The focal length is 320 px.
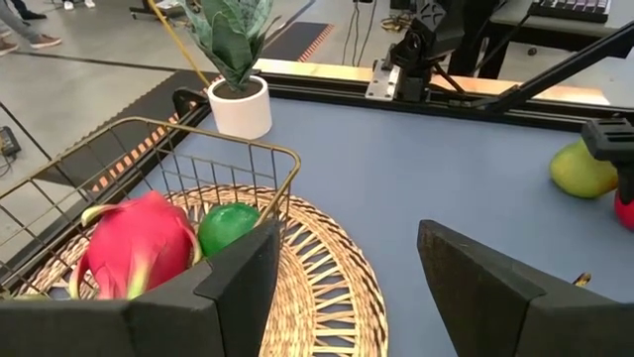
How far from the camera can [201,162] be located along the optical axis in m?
0.483

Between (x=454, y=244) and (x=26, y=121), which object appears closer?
(x=454, y=244)

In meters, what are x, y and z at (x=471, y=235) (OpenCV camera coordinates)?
(0.174, 0.062, 0.366)

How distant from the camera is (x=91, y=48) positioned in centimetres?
346.0

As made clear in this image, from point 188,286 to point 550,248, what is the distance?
40.6 cm

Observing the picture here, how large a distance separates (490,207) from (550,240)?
0.070 metres

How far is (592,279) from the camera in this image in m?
0.323

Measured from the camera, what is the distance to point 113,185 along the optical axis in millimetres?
429

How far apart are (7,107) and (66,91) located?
0.414 meters

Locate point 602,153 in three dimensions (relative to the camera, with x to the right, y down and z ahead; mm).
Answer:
(301, -30, 337)

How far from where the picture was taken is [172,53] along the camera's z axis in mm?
3265

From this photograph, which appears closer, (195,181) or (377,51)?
(195,181)

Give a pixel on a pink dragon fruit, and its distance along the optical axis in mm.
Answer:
(134, 243), 264 mm

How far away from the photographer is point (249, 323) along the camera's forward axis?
0.076 metres

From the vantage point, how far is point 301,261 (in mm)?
344

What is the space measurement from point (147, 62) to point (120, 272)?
344.1cm

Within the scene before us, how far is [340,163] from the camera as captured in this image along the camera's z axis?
1.536 feet

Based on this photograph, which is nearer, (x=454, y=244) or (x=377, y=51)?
(x=454, y=244)

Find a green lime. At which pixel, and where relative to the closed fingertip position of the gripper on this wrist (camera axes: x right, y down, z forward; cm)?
[226, 227], offset (-9.6, 2.3, 18.7)
